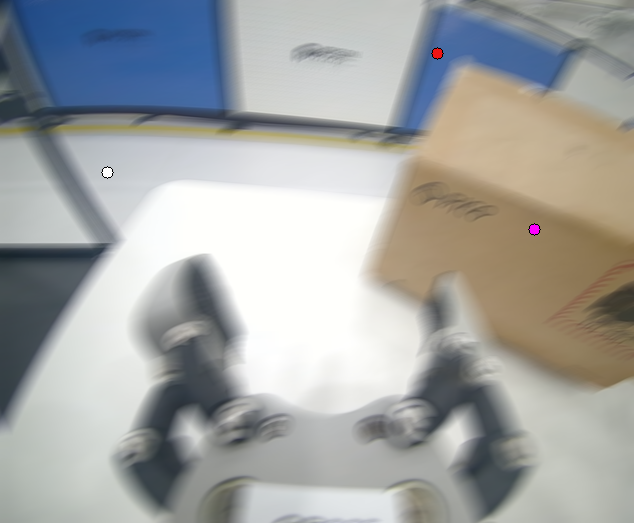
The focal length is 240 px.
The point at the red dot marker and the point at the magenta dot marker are 2.393 m apart.
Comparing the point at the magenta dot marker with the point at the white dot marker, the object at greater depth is the point at the white dot marker.
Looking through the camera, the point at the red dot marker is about 1.777 m away.
